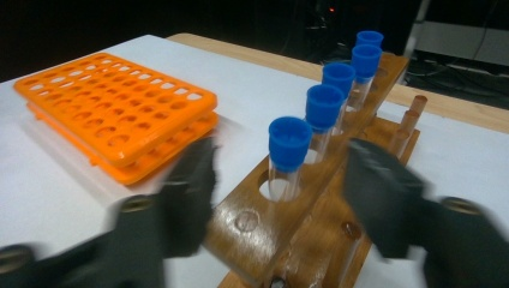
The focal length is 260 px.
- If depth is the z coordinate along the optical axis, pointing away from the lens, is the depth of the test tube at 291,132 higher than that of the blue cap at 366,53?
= no
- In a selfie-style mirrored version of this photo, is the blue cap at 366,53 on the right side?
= no
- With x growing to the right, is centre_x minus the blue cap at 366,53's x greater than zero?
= no
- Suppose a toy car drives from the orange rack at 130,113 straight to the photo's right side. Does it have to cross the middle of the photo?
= yes
